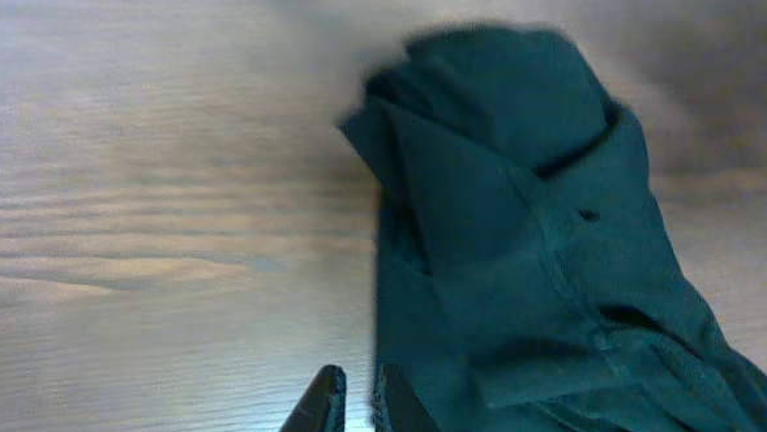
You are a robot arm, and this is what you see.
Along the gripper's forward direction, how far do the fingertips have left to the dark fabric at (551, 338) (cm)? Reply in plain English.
In the pointing direction, the distance still to close between the jaws and the dark fabric at (551, 338) is 12.9 centimetres.

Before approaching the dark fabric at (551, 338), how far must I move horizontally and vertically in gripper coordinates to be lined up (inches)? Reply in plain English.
In the gripper's frame, pointing the fingers straight at the dark fabric at (551, 338) calls for a shift of 4.7 inches right and 3.7 inches down.

